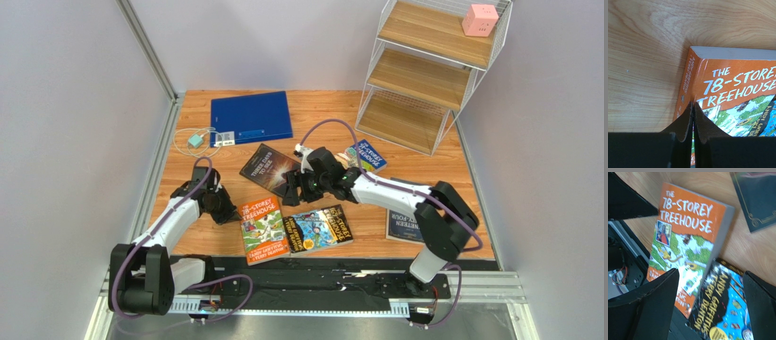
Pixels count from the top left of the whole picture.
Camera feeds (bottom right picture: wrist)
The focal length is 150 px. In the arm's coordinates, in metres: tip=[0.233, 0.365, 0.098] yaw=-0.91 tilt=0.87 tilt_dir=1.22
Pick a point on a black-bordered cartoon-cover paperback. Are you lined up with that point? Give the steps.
Black-bordered cartoon-cover paperback: at (721, 312)
Spot straight below the gripper: (741, 258)
Error right in the picture ≈ -0.023 m
Error up in the picture ≈ -0.081 m
Picture right, in the arm's axes = (cos(yaw), sin(yaw)) = (cos(-0.91), sin(-0.91)) = (0.614, -0.790)
Picture up, in the arm's axes = (-sin(yaw), cos(yaw)) = (0.790, 0.614)
Move = error right × picture right + error up × picture up = -0.023 × (0.614, -0.790) + (-0.081) × (0.790, 0.614) = (-0.078, -0.032) m
Goal = tip + move = (0.233, 0.365) + (-0.078, -0.032) = (0.155, 0.333) m
Length of the move = √((-0.078)² + (-0.032)²) = 0.084 m
Lined up (within 0.02 m)? 0.084 ≥ 0.02, so no
